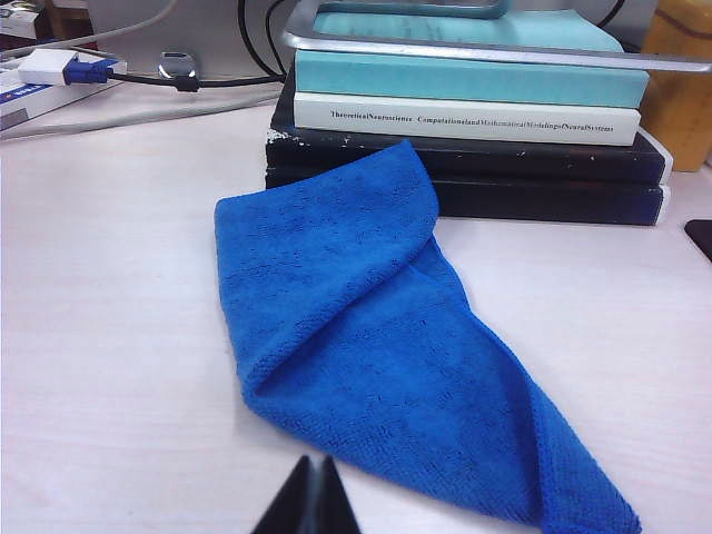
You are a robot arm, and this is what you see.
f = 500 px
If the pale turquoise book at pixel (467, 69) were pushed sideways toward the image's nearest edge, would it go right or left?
Right
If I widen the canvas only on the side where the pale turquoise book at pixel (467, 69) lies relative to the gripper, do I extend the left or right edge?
Right
